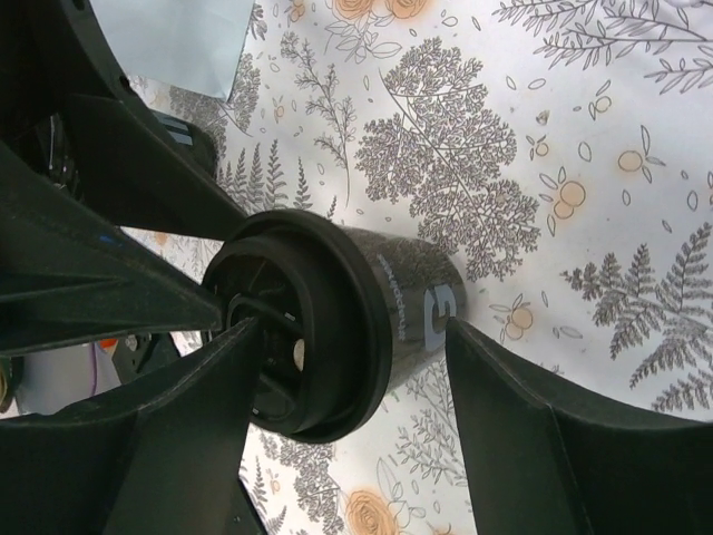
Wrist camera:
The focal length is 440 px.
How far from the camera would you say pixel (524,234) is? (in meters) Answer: It's roughly 0.202 m from the lens.
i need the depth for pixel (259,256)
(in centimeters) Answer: That's 15.1 cm.
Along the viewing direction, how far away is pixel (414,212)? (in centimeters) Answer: About 24.0 cm from the camera.
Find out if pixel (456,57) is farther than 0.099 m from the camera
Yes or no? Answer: Yes
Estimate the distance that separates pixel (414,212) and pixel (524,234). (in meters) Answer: About 0.061 m apart.
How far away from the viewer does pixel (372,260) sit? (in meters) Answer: That's 0.155 m.
